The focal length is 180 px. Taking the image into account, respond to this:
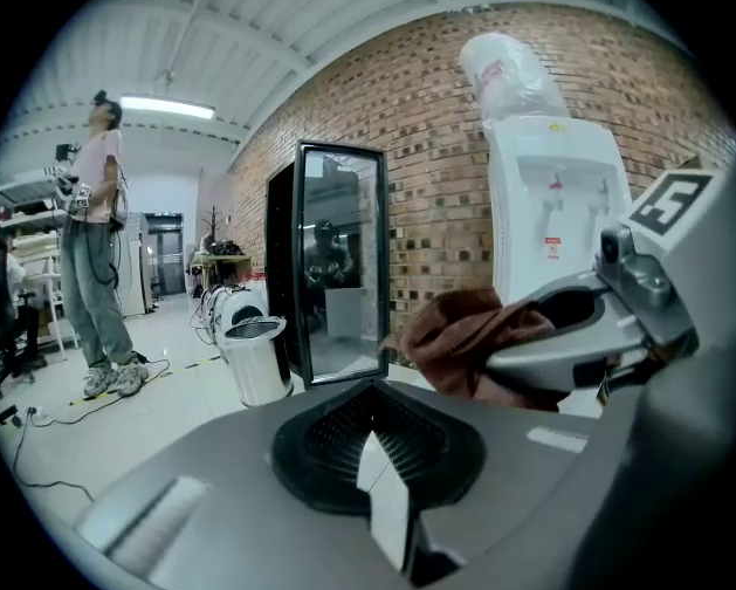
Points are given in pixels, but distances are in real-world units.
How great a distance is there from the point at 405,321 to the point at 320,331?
422mm

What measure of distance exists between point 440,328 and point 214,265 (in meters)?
2.680

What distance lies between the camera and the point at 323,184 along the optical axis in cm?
60.6

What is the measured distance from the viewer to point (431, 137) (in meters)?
0.632

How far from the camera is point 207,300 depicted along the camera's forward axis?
1.240 metres

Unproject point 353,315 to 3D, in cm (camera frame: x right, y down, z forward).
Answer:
(-5.8, 8.4, 71.6)

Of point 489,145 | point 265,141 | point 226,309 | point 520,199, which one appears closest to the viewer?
point 520,199

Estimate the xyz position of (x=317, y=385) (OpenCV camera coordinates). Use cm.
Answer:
(-20.9, 37.8, 67.4)

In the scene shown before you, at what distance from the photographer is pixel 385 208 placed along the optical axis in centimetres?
66.3

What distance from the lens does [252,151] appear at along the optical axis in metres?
1.674

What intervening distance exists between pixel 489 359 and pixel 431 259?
2.326 ft

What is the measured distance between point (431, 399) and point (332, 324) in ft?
2.103

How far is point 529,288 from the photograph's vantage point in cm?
26.6

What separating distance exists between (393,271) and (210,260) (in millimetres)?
2141

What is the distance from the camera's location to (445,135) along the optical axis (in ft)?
1.954

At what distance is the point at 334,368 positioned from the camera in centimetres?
71.7

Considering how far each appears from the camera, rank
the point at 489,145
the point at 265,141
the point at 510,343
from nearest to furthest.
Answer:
1. the point at 510,343
2. the point at 489,145
3. the point at 265,141

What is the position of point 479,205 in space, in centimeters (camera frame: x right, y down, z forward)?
(44.8, -36.0, 59.5)

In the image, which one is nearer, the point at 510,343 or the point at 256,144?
the point at 510,343

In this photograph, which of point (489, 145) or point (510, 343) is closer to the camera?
point (510, 343)

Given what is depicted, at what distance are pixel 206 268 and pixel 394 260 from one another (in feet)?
8.808

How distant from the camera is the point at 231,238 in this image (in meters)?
2.281

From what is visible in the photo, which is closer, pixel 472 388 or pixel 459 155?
pixel 472 388
